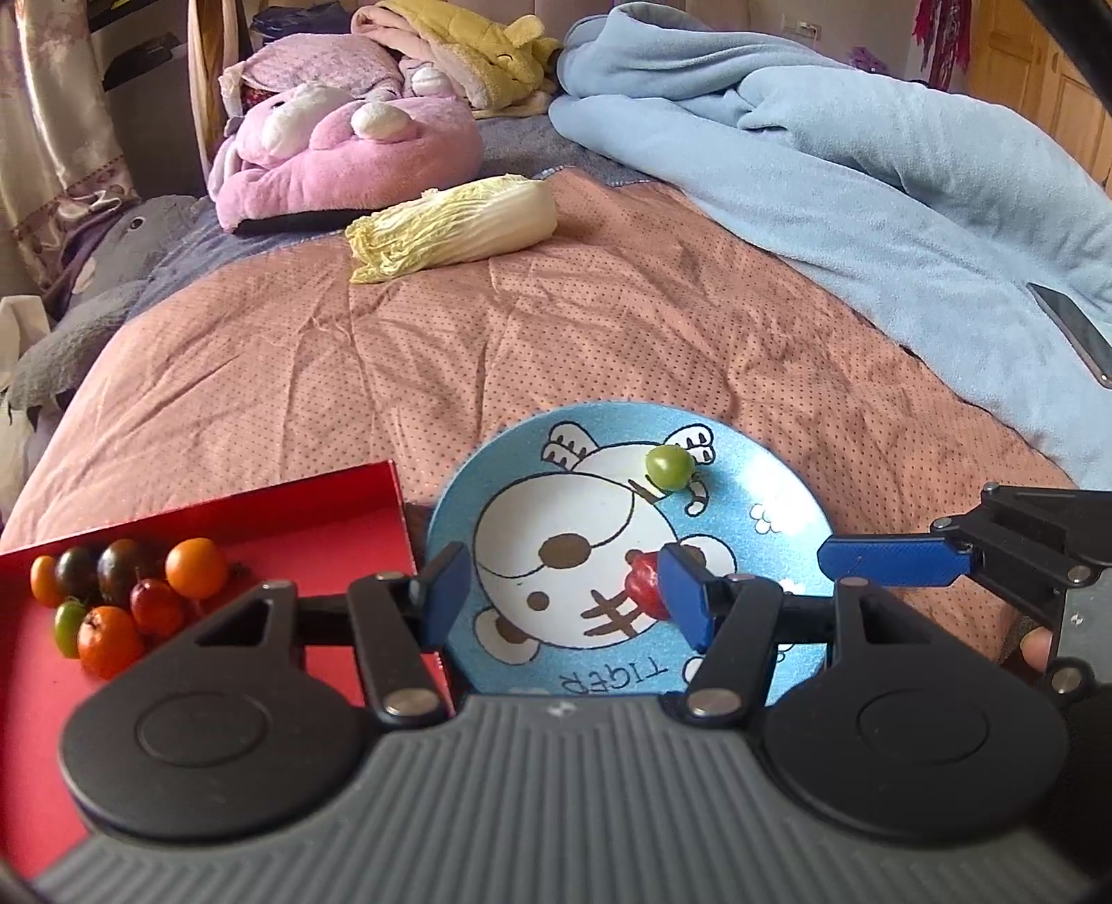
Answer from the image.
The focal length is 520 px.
1. Does `assert z(the green tomato near [669, 470]) <= z(the napa cabbage)` pass, with z the distance along the camera's optical axis?
Yes
2. If the robot finishes with the green tomato near [669, 470] and moves on to the pink plush, is its sideways motion in the image to the right or left?
Left
3. Dragging both straight at the camera, does the small red fruit near [643, 581] reach it before the pink plush?
Yes
4. If a crop box centered on the napa cabbage were slid until it was centered on the small red fruit near [643, 581], would it slide left or right?
Right
5. Excluding the object nearer the right edge of the view, which one remains, the pink plush or the small red fruit near [643, 581]?
The pink plush
